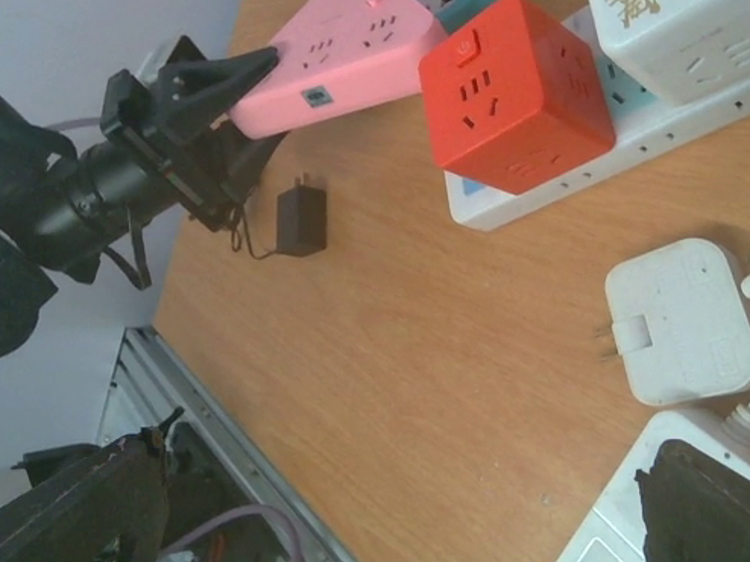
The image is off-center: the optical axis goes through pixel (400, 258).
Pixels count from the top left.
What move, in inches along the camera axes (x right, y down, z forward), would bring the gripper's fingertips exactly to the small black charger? [-3.0, -2.5, 14.2]
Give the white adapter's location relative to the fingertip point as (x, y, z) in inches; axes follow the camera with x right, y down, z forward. [4.5, -0.4, 6.0]
